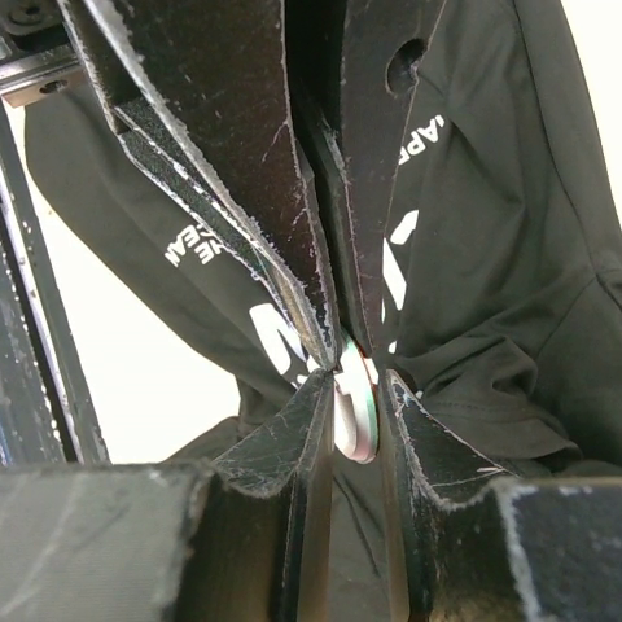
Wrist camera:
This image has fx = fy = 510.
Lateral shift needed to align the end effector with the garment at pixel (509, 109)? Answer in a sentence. The left/right displacement of the garment relative to the tool tip is 3.2 inches right.
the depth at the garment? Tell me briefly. The depth of the garment is 11.0 inches.
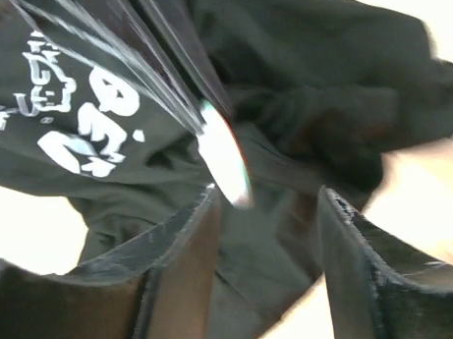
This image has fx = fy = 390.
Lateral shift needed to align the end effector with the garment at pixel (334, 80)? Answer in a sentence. The left/right displacement of the garment relative to the tool tip is 1.5 inches right.
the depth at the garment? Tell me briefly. The depth of the garment is 9.0 inches.
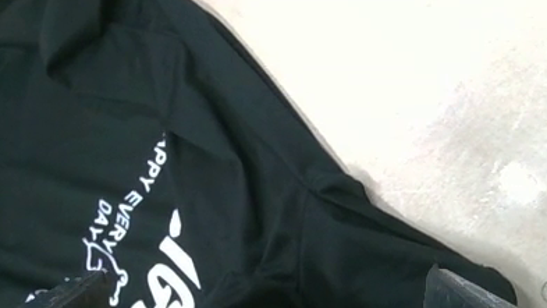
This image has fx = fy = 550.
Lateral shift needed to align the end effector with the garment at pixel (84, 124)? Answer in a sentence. The left/right displacement of the garment relative to the tool tip is 5.8 inches left.
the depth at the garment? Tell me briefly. The depth of the garment is 17.2 inches.
